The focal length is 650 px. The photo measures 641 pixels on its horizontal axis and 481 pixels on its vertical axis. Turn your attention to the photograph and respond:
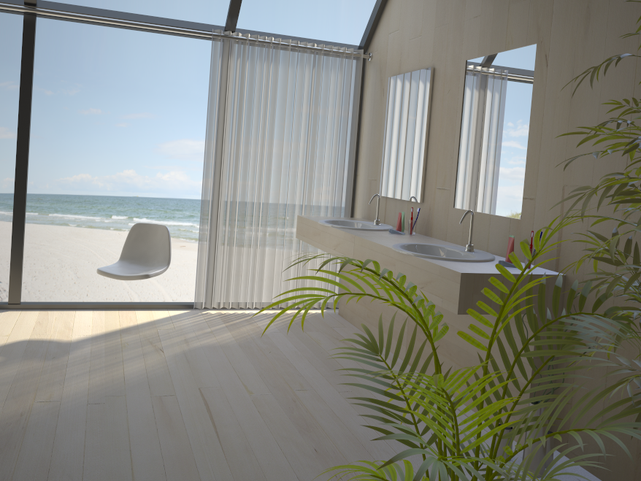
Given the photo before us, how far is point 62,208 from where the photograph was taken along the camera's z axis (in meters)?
14.2

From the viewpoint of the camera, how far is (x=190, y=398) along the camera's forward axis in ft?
10.5

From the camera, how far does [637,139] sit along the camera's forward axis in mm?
1653

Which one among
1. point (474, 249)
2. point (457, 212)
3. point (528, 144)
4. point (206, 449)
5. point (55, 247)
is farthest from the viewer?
point (55, 247)

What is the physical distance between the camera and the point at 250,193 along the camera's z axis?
4923 millimetres

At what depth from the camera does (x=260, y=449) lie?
2713 mm

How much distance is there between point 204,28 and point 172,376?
261 centimetres

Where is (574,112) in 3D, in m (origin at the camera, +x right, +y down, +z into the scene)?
(1.13, -0.57, 2.82)

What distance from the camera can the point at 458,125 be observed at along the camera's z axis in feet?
12.3

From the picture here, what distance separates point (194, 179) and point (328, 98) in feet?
33.9

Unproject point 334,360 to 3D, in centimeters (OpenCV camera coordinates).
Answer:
(8, 72, 396)

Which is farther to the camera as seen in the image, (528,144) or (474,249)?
(474,249)

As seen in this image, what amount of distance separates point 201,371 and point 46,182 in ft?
38.7

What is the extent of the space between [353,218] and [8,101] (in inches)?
438

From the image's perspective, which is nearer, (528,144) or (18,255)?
(528,144)

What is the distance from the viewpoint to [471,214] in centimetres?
332

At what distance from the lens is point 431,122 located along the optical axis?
4.07m

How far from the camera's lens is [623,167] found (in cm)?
255

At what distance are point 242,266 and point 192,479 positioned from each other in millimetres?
2659

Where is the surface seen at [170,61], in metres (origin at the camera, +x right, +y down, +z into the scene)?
(-3.39, -4.04, 14.39)

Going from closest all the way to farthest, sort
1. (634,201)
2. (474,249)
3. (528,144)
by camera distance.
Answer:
(634,201)
(528,144)
(474,249)

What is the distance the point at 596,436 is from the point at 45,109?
14.4 metres

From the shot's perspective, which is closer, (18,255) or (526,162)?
(526,162)
